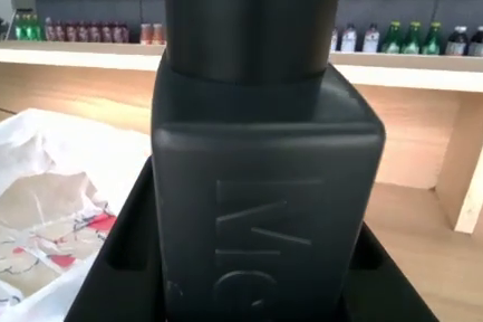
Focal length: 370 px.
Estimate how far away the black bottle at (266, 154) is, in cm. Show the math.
Real size ≈ 3.5 cm
Edge pixels: (153, 154), (380, 154)
Apparent size = 380 − 153 = 227 px
Distance from the camera = focal length × real size ÷ apparent size = 370 × 3.5 ÷ 227 = 5.7 cm
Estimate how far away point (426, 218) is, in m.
0.443
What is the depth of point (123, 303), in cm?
7.1
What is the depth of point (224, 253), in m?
0.065
